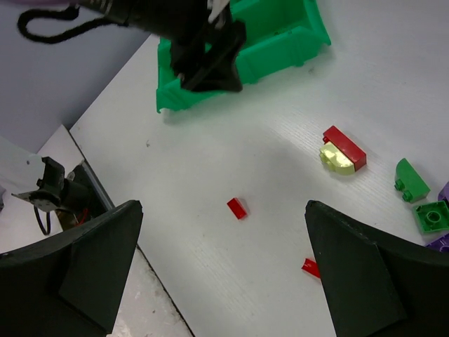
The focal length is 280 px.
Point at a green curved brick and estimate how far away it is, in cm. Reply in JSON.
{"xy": [409, 182], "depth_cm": 32.4}
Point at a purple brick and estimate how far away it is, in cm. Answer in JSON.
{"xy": [438, 243], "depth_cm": 29.9}
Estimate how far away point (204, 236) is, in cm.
45.4
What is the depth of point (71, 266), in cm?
8.3
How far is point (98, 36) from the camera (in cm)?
70.6
